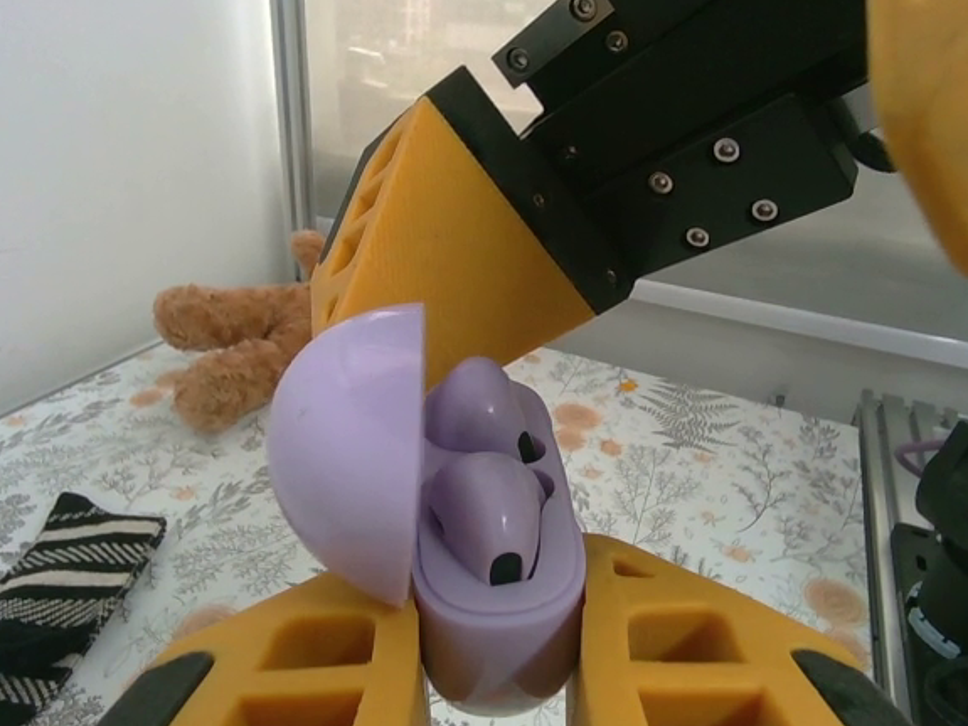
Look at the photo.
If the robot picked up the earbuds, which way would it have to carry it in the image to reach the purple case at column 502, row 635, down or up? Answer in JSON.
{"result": "down"}
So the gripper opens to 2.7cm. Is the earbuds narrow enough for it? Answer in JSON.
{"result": true}
